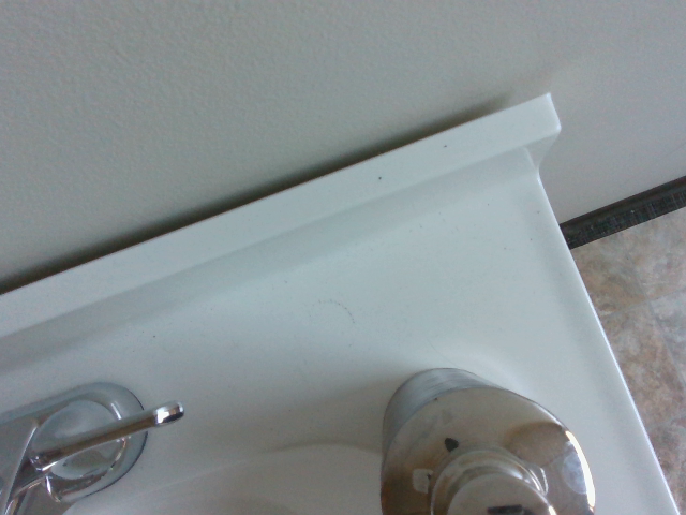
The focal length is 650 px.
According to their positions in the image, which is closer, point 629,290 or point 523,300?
point 523,300

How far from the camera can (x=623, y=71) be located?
31.4 cm

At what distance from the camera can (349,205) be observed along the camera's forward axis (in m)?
0.288

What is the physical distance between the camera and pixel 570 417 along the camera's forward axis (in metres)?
0.333

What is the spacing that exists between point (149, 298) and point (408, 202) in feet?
0.444

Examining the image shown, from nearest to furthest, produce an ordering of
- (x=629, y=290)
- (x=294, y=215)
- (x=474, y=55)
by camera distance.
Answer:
(x=474, y=55), (x=294, y=215), (x=629, y=290)

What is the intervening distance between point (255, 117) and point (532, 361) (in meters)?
0.193

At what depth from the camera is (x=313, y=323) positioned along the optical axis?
0.340 meters

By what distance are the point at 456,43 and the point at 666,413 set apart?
1.174 m

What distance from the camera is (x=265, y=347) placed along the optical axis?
13.39 inches

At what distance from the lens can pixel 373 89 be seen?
250 millimetres

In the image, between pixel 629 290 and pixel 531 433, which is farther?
pixel 629 290

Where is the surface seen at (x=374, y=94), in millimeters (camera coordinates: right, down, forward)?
(12, -61, 254)

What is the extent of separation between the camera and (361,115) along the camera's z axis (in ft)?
0.876

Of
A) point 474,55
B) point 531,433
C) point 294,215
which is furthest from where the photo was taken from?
point 294,215

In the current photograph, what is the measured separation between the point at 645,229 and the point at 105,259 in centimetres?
116.5

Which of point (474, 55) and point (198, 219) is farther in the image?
point (198, 219)

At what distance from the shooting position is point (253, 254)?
30.9cm

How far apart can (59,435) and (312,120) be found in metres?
0.180

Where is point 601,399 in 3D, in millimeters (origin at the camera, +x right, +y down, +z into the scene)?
(131, 75, 333)

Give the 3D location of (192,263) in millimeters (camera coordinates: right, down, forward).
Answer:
(-67, 5, 288)

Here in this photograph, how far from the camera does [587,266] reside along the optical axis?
4.040 ft

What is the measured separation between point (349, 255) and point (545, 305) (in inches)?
4.11
